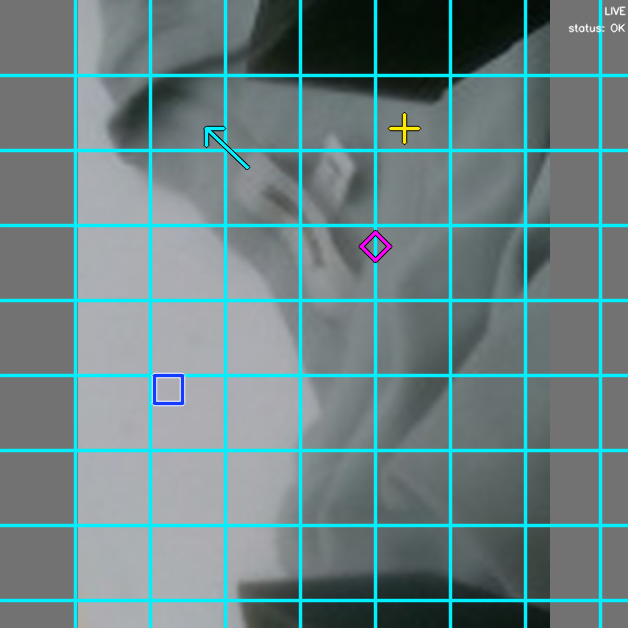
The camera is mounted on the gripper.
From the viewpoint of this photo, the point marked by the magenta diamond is 22.3 cm away.
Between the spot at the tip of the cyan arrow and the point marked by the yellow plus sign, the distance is 7.5 cm.
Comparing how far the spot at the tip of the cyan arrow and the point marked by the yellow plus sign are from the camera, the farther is the spot at the tip of the cyan arrow.
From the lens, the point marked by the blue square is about 26.7 cm away.
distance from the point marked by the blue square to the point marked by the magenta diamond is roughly 8.1 cm
